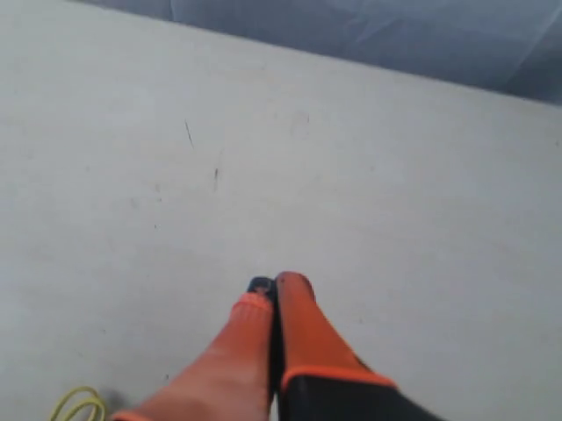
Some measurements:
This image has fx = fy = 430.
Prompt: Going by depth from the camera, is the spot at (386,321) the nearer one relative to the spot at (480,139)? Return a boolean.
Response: True

